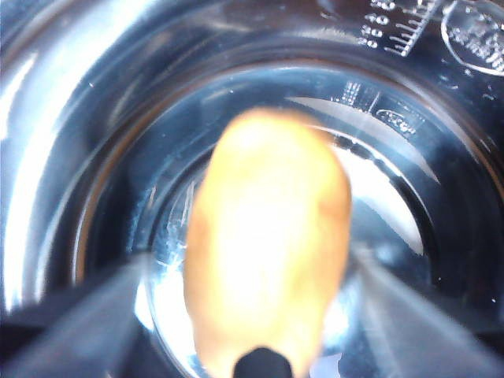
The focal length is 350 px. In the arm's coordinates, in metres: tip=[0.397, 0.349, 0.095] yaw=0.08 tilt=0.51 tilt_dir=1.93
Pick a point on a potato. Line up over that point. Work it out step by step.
Potato: at (268, 261)
Going straight down, the gripper lands at: (258, 256)
Offset right in the picture ≈ 0.009 m
Offset up in the picture ≈ 0.002 m
Picture right, in the arm's axes = (cos(yaw), sin(yaw)) = (cos(0.08), sin(0.08)) = (0.997, 0.080)
Picture up, in the arm's axes = (-sin(yaw), cos(yaw)) = (-0.080, 0.997)
Move = offset right × picture right + offset up × picture up = 0.009 × (0.997, 0.080) + 0.002 × (-0.080, 0.997) = (0.009, 0.003) m
Goal = tip + move = (0.397, 0.349) + (0.009, 0.003) = (0.406, 0.352) m
Distance to move = √(0.009² + 0.003²) = 0.009 m
Lined up before the move (within 0.02 m)? 0.009 < 0.02, so yes
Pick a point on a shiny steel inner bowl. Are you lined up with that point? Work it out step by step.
Shiny steel inner bowl: at (72, 157)
Going straight down, the gripper lands at: (258, 256)
Offset right in the picture ≈ -0.069 m
Offset up in the picture ≈ 0.036 m
Picture right, in the arm's axes = (cos(yaw), sin(yaw)) = (cos(0.08), sin(0.08)) = (0.997, 0.080)
Picture up, in the arm's axes = (-sin(yaw), cos(yaw)) = (-0.080, 0.997)
Move = offset right × picture right + offset up × picture up = -0.069 × (0.997, 0.080) + 0.036 × (-0.080, 0.997) = (-0.072, 0.030) m
Goal = tip + move = (0.397, 0.349) + (-0.072, 0.030) = (0.325, 0.379) m
Distance to move = √((-0.072)² + 0.030²) = 0.078 m
Lined up (within 0.02 m)? 0.078 ≥ 0.02, so no
